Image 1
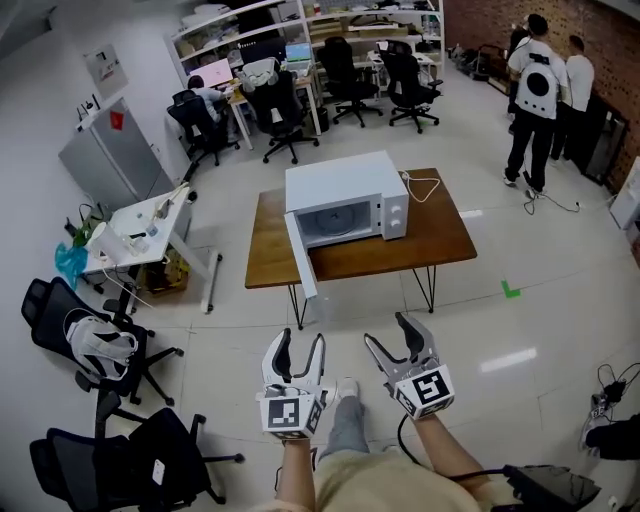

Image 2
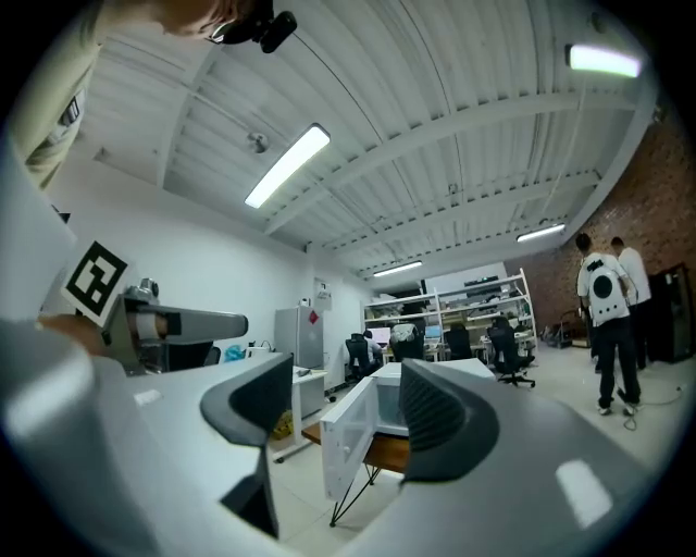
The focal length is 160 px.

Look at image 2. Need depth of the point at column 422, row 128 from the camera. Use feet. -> In camera coordinates, the point at column 422, row 128 has a depth of 4.3 ft.
